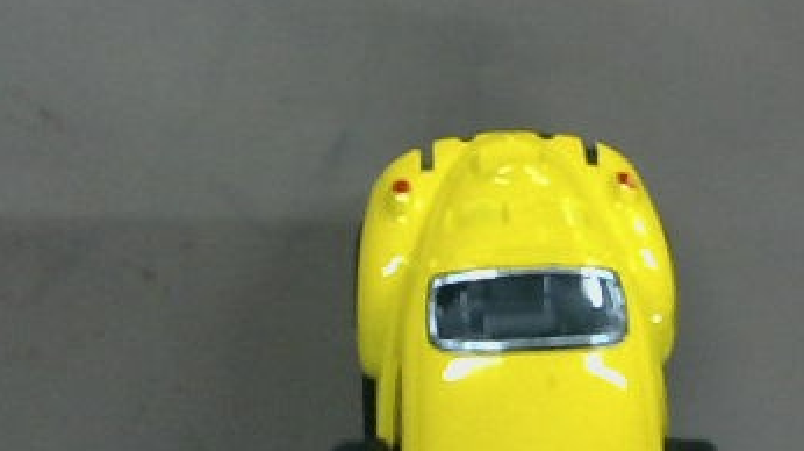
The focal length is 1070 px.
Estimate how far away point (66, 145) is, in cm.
18.1
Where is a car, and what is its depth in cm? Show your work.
Location: (514, 259)
Edge pixels: (372, 401), (665, 401)
Span in pixels = 665 - 372 = 293 px
Real span: about 4.1 cm
Depth = focal length * real span / span in pixels = 1070 * 4.1 / 293 = 15.0 cm
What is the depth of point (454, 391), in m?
0.142
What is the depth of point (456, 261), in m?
0.148
